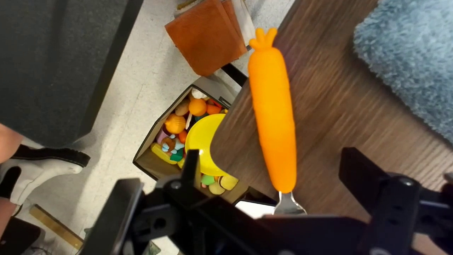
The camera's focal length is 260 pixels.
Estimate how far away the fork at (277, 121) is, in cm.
15.5
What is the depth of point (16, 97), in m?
0.14
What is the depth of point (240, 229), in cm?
8.2
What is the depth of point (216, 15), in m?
0.69
